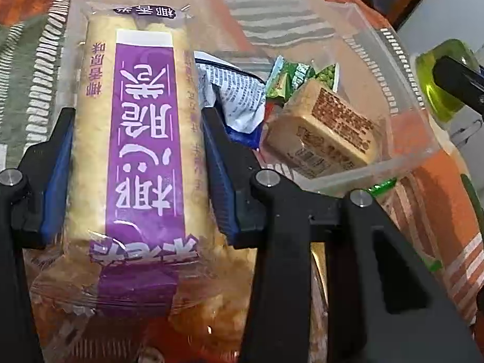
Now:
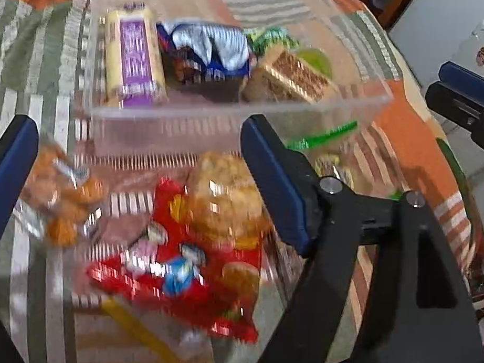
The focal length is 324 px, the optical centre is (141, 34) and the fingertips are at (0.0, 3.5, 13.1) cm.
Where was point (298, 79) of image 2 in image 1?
[342, 126]
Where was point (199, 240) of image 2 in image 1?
[205, 353]
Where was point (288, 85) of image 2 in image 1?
[332, 137]
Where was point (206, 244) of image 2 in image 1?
[213, 356]
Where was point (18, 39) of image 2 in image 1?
out of view
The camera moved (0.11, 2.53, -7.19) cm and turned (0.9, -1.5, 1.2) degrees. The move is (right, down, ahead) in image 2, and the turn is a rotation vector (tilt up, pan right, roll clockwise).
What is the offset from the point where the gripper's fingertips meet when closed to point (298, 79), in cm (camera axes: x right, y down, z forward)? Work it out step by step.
Match in image 1: (342, 126)
Lens distortion: too large to triangulate
Depth ≈ 24.4 cm
Right of the camera ≈ 13.1 cm
Down from the camera ≈ 3.7 cm
From the fingertips = (right, down, depth) - fingertips = (13.1, 3.7, 24.4) - (0.0, 3.5, 13.1) = (13.1, 0.2, 11.3) cm
If I closed now, would that point be between the fingertips? no
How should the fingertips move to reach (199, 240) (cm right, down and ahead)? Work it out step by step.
Match in image 1: (205, 353)
Lens distortion: too large to triangulate
Depth ≈ 15.5 cm
Right of the camera ≈ 3.3 cm
Down from the camera ≈ 11.7 cm
From the fingertips = (right, down, depth) - fingertips = (3.3, 11.7, 15.5) - (0.0, 3.5, 13.1) = (3.3, 8.2, 2.4) cm
If I closed now, would that point be between the fingertips? no
